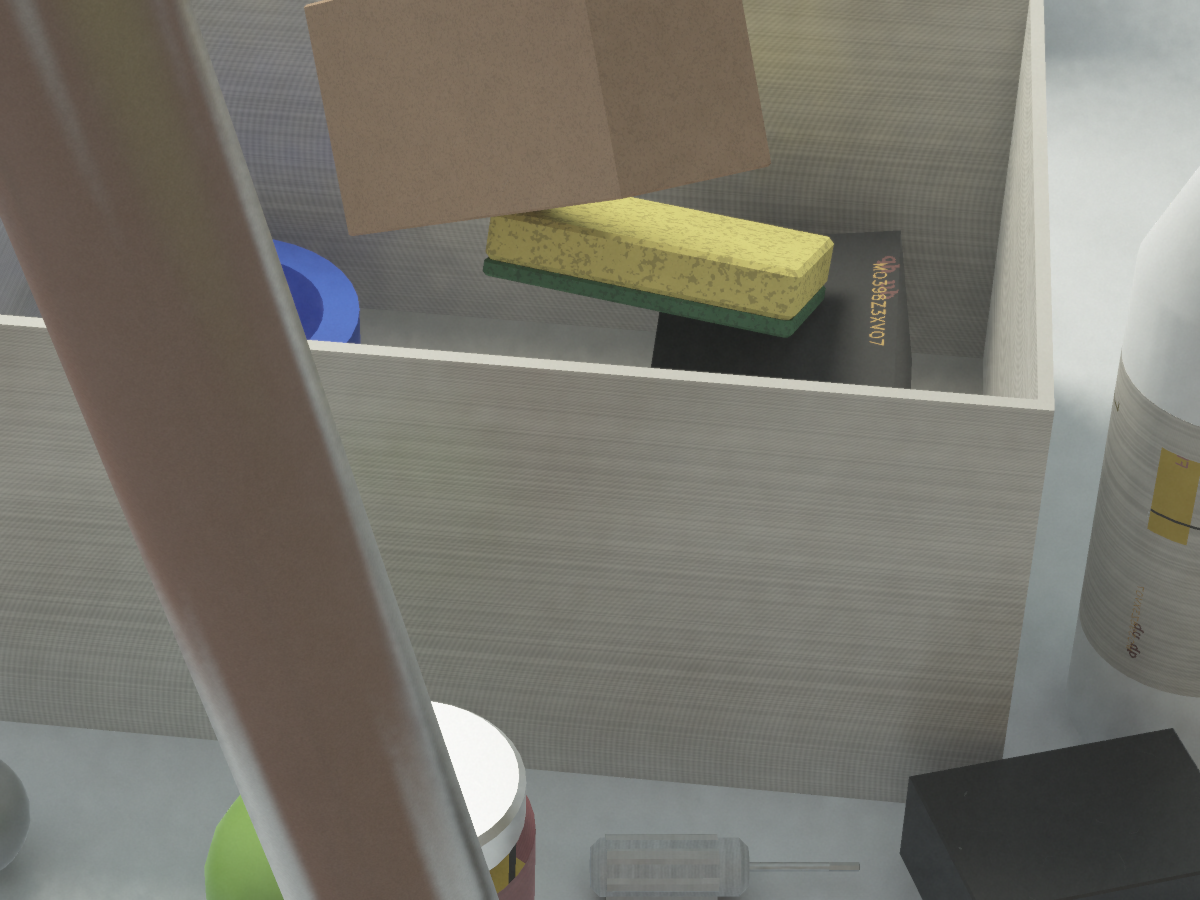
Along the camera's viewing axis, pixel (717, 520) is 94 cm out.
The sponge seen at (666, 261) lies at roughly 104 cm from the camera.
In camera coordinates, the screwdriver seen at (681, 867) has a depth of 96 cm.
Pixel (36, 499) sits 96 cm from the camera.
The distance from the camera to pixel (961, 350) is 120 cm.
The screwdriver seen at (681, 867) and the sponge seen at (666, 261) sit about 22 cm from each other.
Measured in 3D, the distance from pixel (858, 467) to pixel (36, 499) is 27 cm.
